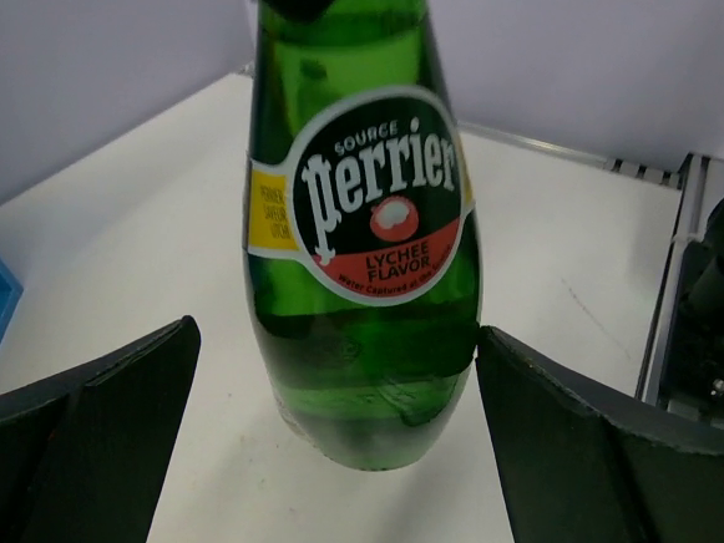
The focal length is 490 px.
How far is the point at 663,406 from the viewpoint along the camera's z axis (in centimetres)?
38.3

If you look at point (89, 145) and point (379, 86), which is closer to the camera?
point (379, 86)

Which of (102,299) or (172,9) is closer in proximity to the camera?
(102,299)

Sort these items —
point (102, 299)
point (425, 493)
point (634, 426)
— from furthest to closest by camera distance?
point (102, 299)
point (425, 493)
point (634, 426)

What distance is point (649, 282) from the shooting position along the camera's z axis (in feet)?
1.57

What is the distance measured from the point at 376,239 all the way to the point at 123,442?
7.0cm

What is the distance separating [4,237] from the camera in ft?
1.77

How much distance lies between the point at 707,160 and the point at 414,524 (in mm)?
590

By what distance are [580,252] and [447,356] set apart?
0.44 metres

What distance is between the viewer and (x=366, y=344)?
0.12 m

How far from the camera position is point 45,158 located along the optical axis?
617 millimetres

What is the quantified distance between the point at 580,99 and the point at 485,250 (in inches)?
11.73

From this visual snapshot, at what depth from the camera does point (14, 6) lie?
53.3cm

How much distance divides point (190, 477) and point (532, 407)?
31.8 cm

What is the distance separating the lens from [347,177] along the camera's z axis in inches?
3.92

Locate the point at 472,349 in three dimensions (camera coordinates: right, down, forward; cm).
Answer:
(3.0, 2.1, 13.4)

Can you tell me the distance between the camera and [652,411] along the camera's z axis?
0.272 feet

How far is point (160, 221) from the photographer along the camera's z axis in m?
0.56

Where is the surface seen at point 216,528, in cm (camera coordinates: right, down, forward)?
(-9.9, 17.4, 32.4)

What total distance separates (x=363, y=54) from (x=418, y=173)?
25 mm

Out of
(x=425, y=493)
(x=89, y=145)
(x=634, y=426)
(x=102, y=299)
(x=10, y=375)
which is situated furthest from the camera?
(x=89, y=145)

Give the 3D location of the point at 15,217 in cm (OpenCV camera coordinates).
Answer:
(-40.7, -6.4, 56.2)

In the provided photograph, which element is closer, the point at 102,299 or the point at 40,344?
the point at 40,344
